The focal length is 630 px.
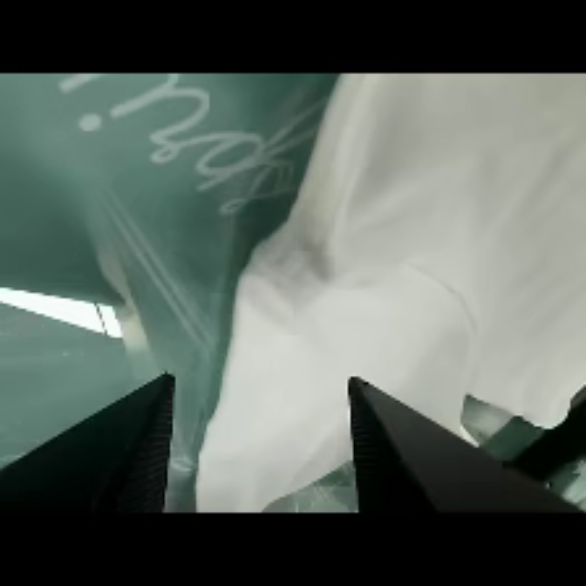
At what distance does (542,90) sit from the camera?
0.213 metres

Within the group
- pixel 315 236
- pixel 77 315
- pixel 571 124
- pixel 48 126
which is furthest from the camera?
pixel 571 124

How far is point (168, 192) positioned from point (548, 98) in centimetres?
14.8

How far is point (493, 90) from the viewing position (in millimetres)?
197

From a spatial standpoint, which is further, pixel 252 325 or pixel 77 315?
pixel 252 325

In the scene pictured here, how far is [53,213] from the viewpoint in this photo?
129 millimetres

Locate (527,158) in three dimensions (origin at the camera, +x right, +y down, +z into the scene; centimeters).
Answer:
(9.8, -5.6, 24.1)

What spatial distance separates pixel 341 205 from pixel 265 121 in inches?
1.82

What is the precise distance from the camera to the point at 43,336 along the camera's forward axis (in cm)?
15.2

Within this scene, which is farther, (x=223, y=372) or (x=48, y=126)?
(x=223, y=372)

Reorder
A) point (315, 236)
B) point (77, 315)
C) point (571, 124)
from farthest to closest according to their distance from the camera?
point (571, 124) > point (315, 236) > point (77, 315)

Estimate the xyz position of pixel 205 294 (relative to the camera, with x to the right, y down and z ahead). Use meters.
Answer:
(-0.019, -0.003, 0.180)

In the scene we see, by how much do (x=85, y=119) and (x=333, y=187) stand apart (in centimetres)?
8.0

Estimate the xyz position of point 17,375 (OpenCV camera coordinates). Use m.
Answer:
(-0.063, 0.018, 0.155)

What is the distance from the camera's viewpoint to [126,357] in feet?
0.583

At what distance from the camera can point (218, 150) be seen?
14.4 centimetres

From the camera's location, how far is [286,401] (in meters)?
0.254

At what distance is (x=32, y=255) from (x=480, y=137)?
0.151 m

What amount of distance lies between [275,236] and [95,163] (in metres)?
0.065

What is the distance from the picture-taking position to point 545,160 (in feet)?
0.823

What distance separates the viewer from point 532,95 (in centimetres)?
21.2

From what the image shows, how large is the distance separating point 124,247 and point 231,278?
42 mm
